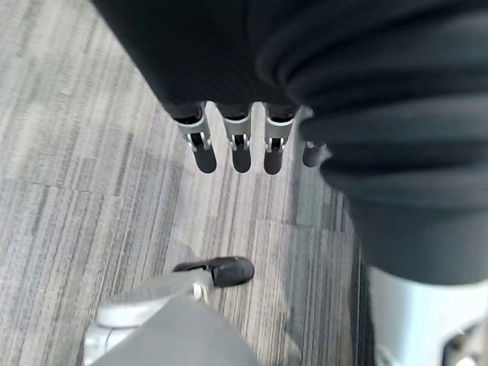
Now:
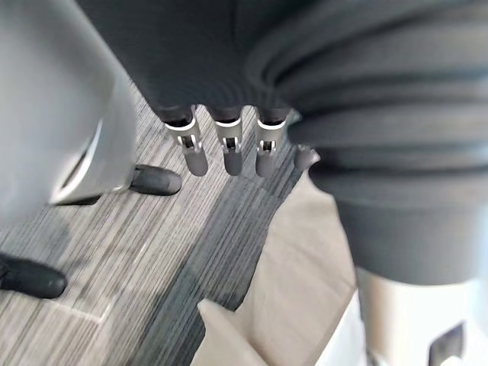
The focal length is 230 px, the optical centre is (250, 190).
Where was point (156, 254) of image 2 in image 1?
[256, 336]
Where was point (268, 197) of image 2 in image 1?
[332, 234]
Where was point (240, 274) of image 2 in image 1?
[339, 322]
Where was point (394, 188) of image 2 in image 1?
moved
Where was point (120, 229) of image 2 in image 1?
hidden
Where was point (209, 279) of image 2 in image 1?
[313, 340]
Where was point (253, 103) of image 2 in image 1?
on the gripper
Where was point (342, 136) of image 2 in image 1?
on the gripper
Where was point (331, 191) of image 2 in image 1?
on the gripper
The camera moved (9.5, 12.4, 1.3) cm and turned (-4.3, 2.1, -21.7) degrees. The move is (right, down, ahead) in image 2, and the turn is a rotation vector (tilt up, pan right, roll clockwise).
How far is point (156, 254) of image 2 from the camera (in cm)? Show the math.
Match in image 1: (256, 336)
Lens distortion: small
Without the rotation = (256, 336) rotated by (4.3, -2.1, 21.7) degrees = (199, 304)
Disparity in y = 304 - 254 = 50 px
Pixels from centre = 304 - 190 = 114 px
Depth = (focal length * move down - pixels from centre * move ahead) / disparity = (230 * 12.4 - 114 * 1.3) / 50 = (2852 - 148.2) / 50 = 2703.8 / 50 = 54.1 cm
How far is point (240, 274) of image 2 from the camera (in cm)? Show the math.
Match in image 1: (339, 322)
Lens distortion: small
Without the rotation = (339, 322) rotated by (4.3, -2.1, 21.7) degrees = (277, 320)
Disparity in y = 320 - 274 = 46 px
Pixels from centre = 320 - 190 = 130 px
Depth = (focal length * move down - pixels from centre * move ahead) / disparity = (230 * 12.4 - 130 * 1.3) / 46 = (2852 - 169) / 46 = 2683 / 46 = 58.3 cm
